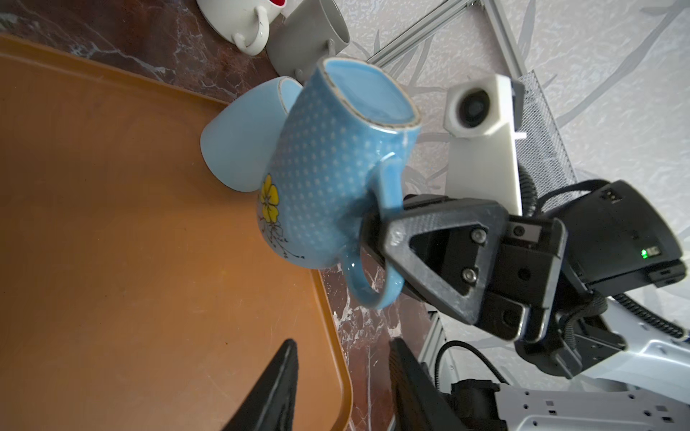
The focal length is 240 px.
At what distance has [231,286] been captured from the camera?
231 millimetres

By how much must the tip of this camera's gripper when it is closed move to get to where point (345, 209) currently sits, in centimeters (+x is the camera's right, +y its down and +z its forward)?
(0.2, -5.3, 2.7)

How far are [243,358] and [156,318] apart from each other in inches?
3.23

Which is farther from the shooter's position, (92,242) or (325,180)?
(92,242)

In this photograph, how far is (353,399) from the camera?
330mm

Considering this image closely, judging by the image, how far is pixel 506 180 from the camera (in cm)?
15.5

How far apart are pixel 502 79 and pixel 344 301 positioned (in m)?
0.32

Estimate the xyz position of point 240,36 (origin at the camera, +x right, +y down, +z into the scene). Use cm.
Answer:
(-13.3, -21.5, 31.2)

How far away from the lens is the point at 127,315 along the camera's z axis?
0.545 ft

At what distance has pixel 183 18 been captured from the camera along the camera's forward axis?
0.28 meters

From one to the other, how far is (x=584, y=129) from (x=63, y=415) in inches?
33.40

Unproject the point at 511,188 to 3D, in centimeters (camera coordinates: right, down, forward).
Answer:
(10.7, -1.6, 15.4)

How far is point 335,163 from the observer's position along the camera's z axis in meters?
0.11

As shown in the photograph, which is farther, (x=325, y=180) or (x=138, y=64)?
(x=138, y=64)

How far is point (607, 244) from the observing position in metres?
0.16

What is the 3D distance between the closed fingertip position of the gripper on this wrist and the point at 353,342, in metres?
0.30

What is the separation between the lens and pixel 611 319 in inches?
8.56

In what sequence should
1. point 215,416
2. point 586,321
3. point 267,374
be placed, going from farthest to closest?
point 586,321 → point 215,416 → point 267,374

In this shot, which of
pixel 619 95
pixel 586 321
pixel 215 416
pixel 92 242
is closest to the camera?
pixel 92 242

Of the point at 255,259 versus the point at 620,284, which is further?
the point at 255,259

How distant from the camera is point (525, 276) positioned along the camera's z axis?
0.443ft

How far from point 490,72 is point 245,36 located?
594 mm

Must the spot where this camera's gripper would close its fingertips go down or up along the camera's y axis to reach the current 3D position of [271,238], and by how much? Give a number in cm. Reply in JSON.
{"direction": "up", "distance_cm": 3.7}

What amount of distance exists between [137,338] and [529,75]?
2.397 ft

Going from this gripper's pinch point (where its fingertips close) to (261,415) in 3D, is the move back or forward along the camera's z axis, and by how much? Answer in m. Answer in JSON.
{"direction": "back", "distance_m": 0.035}

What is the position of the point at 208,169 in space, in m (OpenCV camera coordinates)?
(-0.138, -0.043, 0.247)
